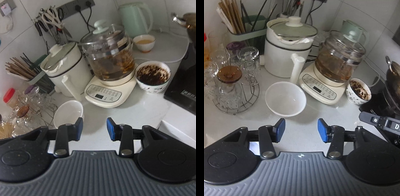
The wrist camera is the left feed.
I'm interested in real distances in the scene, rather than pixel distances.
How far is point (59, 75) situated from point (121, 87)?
222 millimetres

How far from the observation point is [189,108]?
248 mm

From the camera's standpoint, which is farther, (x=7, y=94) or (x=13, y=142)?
(x=7, y=94)

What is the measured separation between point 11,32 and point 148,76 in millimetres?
672

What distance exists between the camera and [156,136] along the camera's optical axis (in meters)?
0.076

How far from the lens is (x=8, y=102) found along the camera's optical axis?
431mm

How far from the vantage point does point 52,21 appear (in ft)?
1.239

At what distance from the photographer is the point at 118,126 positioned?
10.0cm

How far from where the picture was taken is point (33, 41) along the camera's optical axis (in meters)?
0.462

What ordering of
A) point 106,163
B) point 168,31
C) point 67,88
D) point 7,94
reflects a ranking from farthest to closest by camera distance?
point 168,31, point 7,94, point 67,88, point 106,163

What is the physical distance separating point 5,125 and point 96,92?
44.9 cm

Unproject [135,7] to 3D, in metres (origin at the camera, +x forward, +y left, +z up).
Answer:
(0.401, -0.197, 0.458)

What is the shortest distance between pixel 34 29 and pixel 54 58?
287 millimetres

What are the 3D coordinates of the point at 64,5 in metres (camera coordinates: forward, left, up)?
(0.450, 0.190, 0.532)

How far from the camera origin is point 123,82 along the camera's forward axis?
0.364 m

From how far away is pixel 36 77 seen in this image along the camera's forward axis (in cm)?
46.2

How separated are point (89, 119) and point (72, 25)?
0.544m

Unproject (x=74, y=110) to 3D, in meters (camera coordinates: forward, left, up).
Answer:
(0.412, 0.088, -0.047)

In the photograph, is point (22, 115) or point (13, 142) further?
point (22, 115)

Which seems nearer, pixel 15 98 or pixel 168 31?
pixel 15 98

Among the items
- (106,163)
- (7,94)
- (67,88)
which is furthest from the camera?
(7,94)

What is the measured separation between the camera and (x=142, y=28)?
48.7 centimetres

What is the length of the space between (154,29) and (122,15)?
28.2 centimetres
